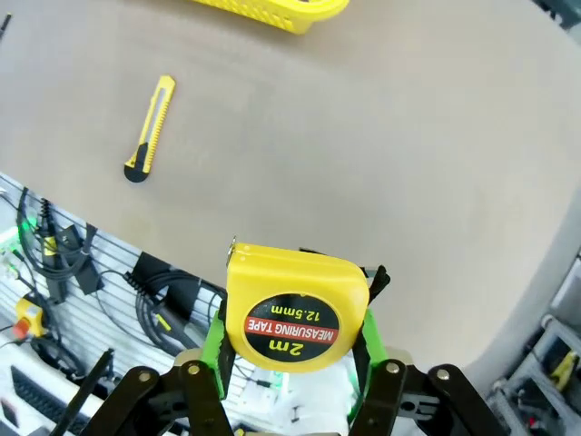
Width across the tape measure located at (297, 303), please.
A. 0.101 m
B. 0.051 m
B.
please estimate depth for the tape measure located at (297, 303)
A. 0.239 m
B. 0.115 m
B.
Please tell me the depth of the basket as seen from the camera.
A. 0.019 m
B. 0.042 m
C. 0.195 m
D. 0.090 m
C.
